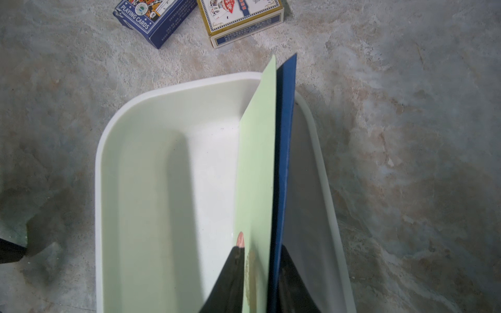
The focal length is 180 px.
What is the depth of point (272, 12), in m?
0.19
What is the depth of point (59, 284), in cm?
18.5
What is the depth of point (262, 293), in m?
0.07
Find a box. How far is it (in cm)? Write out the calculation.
Position in the image: (233, 18)
Opposite edges: (204, 23), (278, 23)
Apparent span = 278 - 204 = 74 px
Actual span ≈ 8.4 cm
Depth = focal length * actual span / apparent span = 180 * 8.4 / 74 = 20.4 cm
